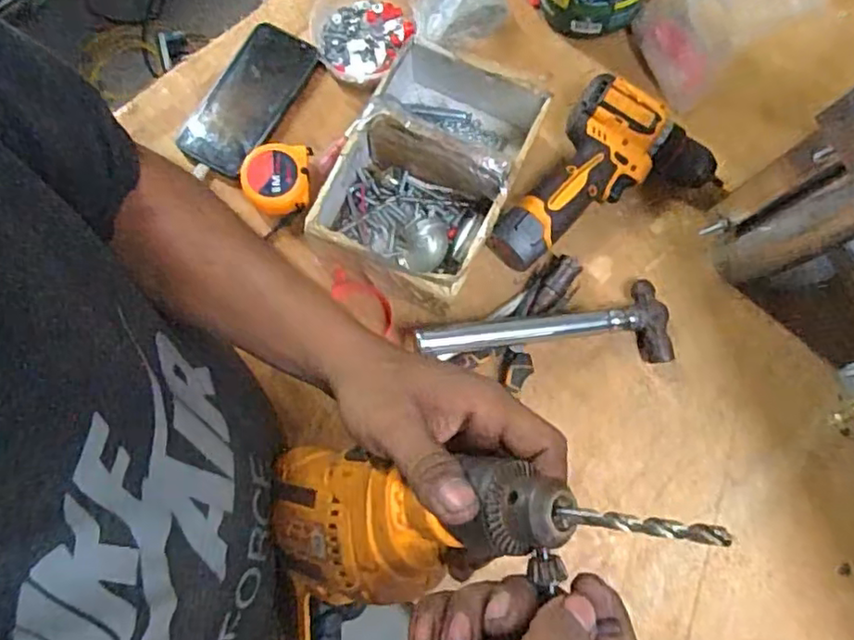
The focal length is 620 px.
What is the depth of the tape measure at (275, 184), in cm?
60.2
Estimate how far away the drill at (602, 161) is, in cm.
58.5
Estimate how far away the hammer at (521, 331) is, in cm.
56.5
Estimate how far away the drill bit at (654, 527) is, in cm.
22.6
